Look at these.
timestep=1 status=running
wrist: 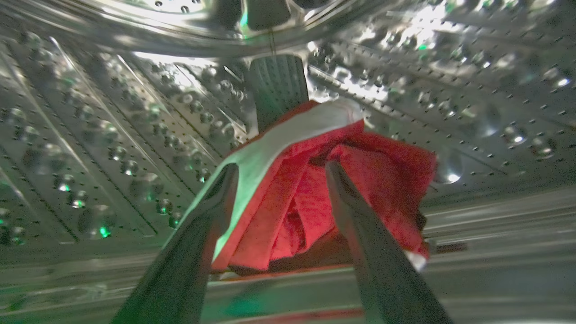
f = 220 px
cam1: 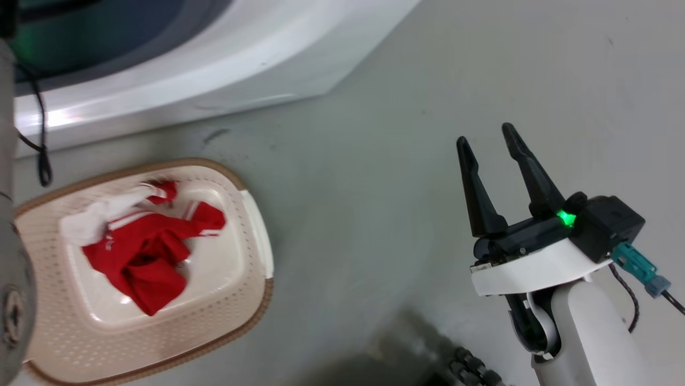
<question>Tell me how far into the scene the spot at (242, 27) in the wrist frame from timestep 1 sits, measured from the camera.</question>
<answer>about 28.8cm</answer>
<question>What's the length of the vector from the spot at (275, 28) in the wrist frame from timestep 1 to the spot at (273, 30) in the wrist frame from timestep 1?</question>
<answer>about 0.4cm</answer>
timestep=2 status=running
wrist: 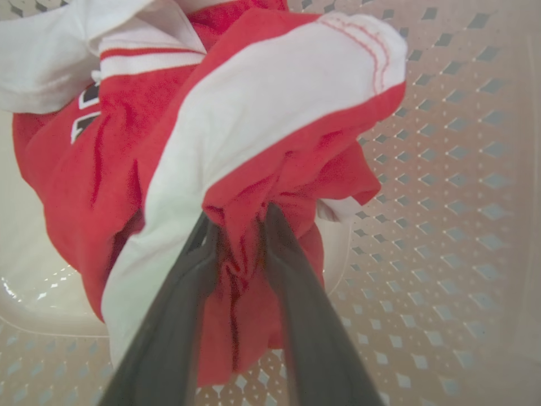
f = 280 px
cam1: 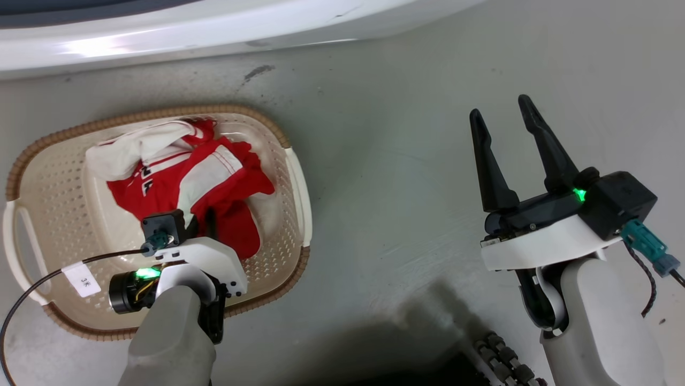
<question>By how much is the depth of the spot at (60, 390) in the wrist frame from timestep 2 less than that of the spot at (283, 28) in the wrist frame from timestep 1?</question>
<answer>15.8cm</answer>
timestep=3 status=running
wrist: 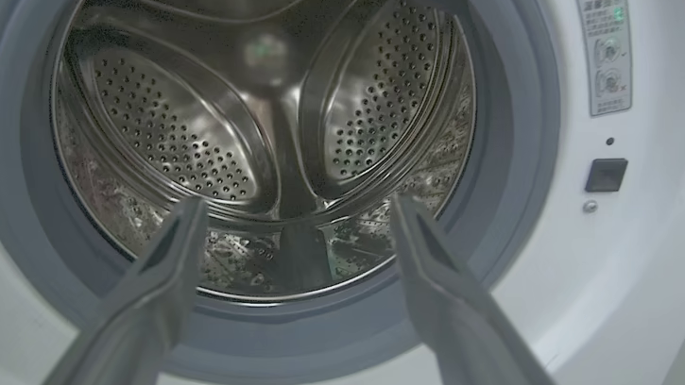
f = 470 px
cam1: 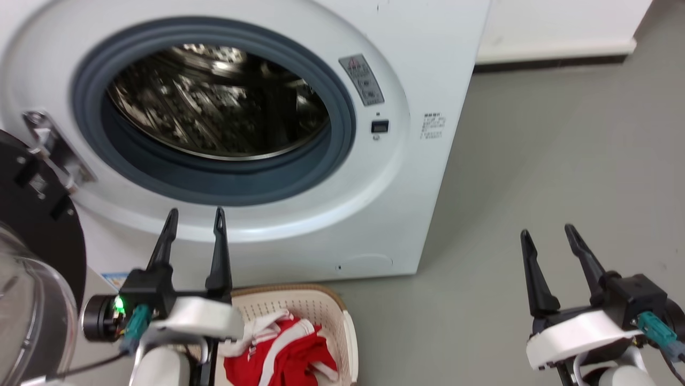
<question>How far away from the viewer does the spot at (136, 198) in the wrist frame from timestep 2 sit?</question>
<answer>about 11.6cm</answer>
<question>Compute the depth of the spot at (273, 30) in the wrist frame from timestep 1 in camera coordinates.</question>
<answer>about 29.9cm</answer>
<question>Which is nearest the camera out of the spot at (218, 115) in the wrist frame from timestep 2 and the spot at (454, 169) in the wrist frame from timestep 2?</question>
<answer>the spot at (218, 115) in the wrist frame from timestep 2</answer>
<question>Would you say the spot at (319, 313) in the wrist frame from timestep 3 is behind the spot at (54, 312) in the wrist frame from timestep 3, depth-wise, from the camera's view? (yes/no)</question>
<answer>yes</answer>
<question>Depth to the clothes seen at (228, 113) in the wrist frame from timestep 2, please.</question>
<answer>about 9.9cm</answer>
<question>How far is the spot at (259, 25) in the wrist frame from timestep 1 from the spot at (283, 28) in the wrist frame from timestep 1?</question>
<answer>about 3.2cm</answer>
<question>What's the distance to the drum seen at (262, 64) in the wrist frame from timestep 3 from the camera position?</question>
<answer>about 60.5cm</answer>
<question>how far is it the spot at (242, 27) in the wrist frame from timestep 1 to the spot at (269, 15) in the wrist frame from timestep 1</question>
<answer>about 3.9cm</answer>
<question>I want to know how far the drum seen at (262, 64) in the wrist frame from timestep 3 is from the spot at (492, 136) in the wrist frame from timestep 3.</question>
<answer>about 37.7cm</answer>
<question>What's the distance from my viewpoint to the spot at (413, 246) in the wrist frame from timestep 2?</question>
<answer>about 16.2cm</answer>
